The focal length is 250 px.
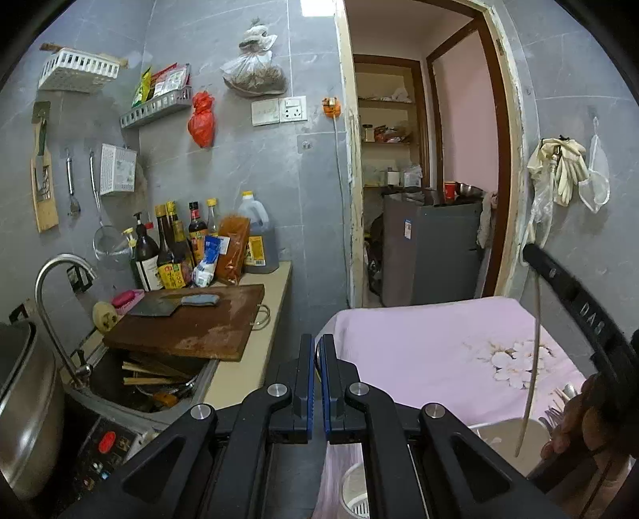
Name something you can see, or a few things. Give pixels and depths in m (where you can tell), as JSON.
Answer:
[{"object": "wooden cutting board", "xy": [192, 323], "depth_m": 0.466}, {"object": "kitchen counter", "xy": [256, 351], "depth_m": 0.430}, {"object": "sink", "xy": [140, 383], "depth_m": 0.406}, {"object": "white utensil holder", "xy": [354, 495]}, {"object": "doorway", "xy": [423, 180], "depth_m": 1.802}]

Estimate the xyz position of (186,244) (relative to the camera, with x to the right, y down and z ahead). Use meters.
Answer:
(-0.409, -0.106, 0.701)

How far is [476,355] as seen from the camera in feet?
1.227

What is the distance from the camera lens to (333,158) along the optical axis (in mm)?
699

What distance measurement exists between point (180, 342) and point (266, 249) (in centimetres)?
39.7

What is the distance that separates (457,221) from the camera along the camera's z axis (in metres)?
1.132

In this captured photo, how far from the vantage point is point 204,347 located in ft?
1.311

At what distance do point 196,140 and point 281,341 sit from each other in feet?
2.635

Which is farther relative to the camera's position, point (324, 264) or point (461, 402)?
point (324, 264)

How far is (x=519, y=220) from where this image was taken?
74.4 cm

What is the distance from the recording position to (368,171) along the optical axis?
75.27 inches

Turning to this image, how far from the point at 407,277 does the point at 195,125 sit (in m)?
1.259

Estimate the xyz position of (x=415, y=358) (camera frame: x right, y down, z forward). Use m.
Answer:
(0.174, 0.140, 0.390)

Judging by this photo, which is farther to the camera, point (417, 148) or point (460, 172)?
point (417, 148)

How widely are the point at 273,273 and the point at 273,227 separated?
15.8 centimetres

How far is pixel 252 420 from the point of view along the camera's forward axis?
6.2 cm

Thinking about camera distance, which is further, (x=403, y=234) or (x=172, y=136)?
(x=403, y=234)

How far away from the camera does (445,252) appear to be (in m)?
1.197
